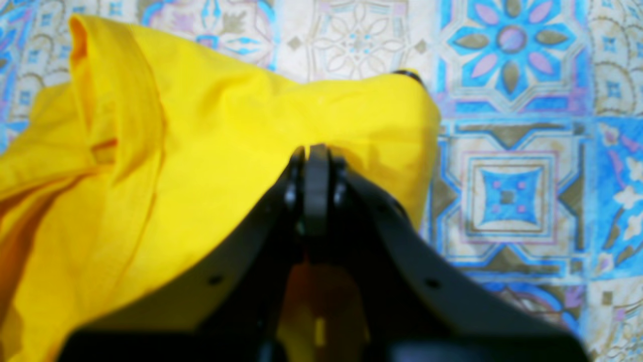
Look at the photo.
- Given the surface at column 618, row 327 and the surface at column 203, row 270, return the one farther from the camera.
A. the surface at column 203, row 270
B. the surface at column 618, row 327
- B. the surface at column 618, row 327
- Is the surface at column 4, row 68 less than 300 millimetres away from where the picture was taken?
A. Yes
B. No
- A. Yes
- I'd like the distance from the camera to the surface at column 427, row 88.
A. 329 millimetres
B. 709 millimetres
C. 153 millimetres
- C. 153 millimetres
